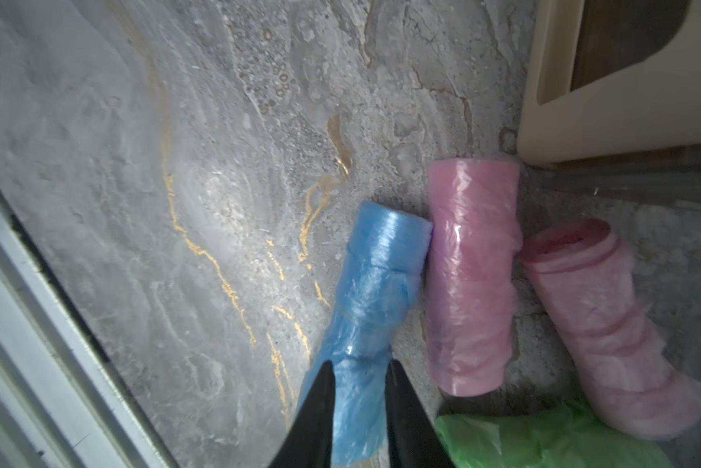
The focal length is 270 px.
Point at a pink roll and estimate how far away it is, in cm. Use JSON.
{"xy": [474, 187], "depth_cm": 12.2}
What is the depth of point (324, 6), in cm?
13.6
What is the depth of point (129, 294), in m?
0.15
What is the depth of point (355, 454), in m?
0.12
